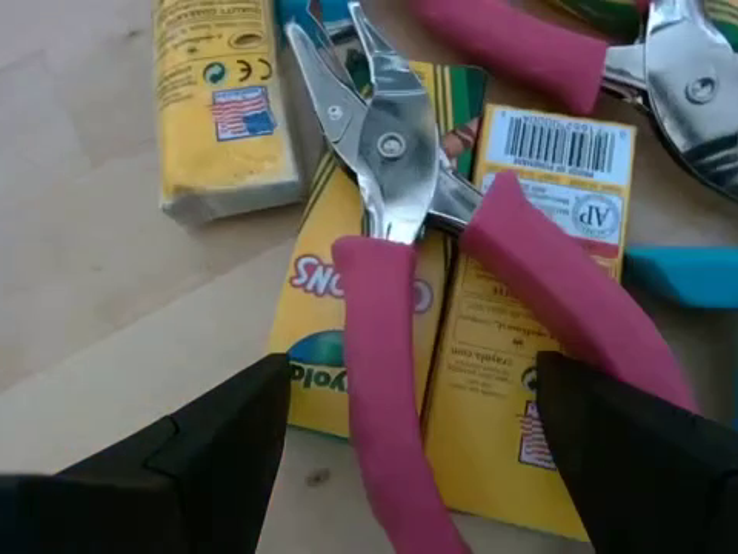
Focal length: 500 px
What's the distance from my viewpoint to the pliers @ (391, 293)? Reply in plain English.
Around 3.8 in.
Between the surface at (494, 234) and the surface at (495, 210), how far is it? Reply in plain English.
Looks like 0.2 in.
Distance, the surface at (189, 243) to the pliers @ (391, 293)? Reply in plain English.
Roughly 2.3 in in a straight line.
The surface at (169, 93) is less than 2.6 in from camera, true?
Nope
